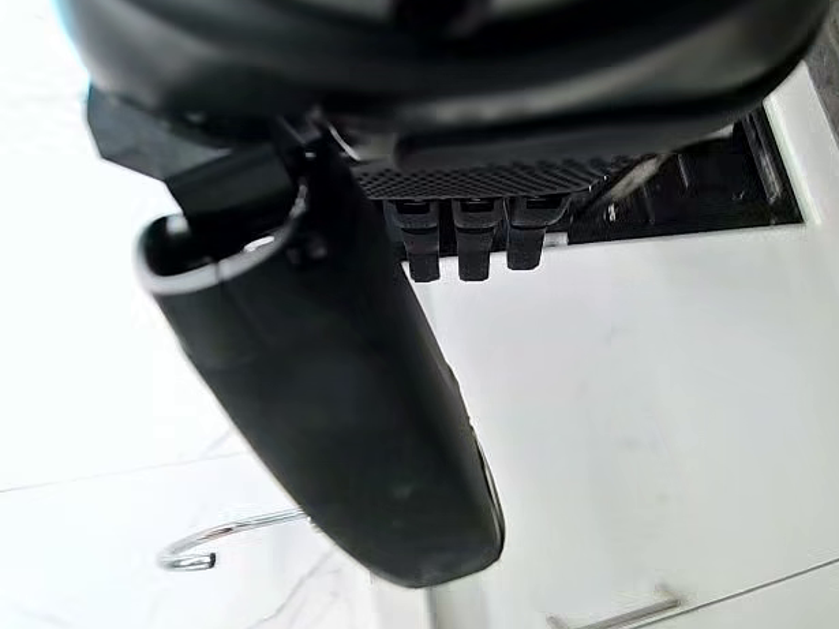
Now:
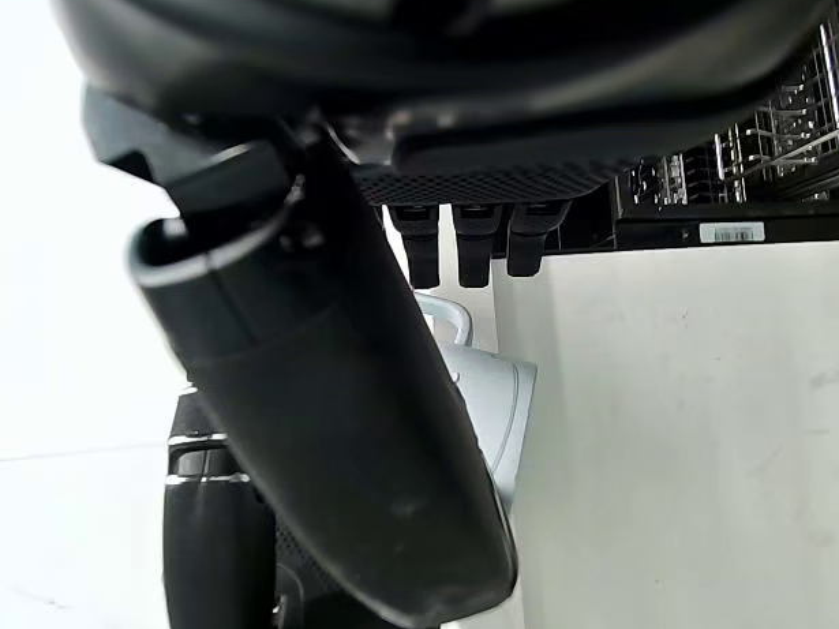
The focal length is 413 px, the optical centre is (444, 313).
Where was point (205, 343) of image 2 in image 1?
on the gripper
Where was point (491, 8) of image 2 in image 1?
on the gripper
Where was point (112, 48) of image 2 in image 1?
on the gripper
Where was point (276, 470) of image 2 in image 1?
on the gripper
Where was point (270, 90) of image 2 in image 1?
on the gripper
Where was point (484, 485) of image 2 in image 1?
on the gripper
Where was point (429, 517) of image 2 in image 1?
on the gripper
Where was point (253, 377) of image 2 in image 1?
on the gripper
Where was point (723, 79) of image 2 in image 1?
on the gripper
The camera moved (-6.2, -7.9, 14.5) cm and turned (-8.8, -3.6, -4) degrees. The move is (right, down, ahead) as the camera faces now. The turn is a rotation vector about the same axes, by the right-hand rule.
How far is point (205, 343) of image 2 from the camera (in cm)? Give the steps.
Same point in image 1: it moves with the camera, so can't triangulate
Depth by eye ≈ 4.9 cm
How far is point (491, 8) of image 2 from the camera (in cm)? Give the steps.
Same point in image 1: it moves with the camera, so can't triangulate
Depth by eye ≈ 4.0 cm
